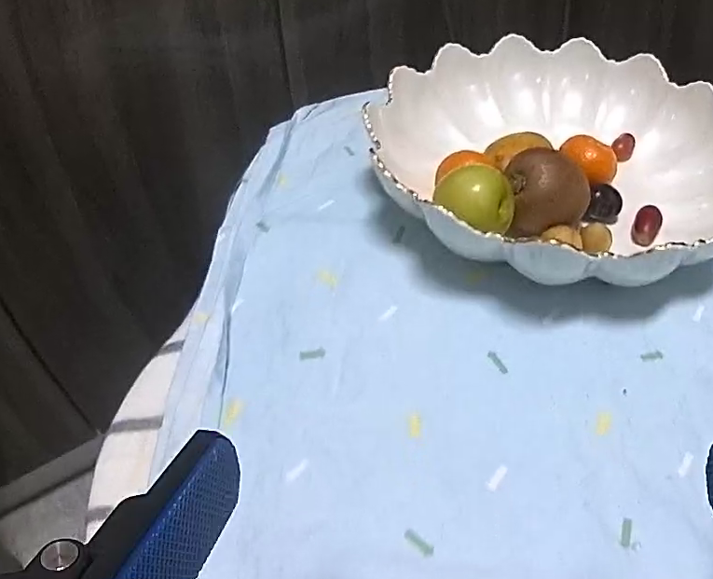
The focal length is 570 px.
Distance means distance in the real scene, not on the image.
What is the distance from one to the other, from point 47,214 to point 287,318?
36.1 cm

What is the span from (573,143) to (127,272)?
49.9 cm

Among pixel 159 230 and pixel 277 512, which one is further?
pixel 159 230

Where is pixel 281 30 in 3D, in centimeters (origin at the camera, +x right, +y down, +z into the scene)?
(-8.8, -26.6, 55.4)

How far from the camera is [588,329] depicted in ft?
1.022

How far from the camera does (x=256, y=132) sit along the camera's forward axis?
61.6 centimetres

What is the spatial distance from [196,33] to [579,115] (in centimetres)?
37.1

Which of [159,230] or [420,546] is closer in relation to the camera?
[420,546]

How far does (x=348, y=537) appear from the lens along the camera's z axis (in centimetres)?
24.2

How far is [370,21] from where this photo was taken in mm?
596

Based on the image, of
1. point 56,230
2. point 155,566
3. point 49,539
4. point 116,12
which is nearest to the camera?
point 155,566

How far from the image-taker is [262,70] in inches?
22.56

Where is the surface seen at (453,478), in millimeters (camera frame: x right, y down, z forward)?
(43, 89, 257)

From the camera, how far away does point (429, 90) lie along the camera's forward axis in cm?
42.9

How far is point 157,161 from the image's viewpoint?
0.573 metres

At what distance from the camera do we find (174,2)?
48.0 cm

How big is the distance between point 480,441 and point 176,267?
1.610 ft

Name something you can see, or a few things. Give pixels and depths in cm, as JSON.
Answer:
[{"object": "blue cloth", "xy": [527, 432], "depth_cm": 26.9}, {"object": "kiwi", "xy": [550, 191], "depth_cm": 32.2}, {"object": "white scalloped bowl", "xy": [666, 124], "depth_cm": 40.3}, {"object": "green apple", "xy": [475, 196], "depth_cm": 30.9}]
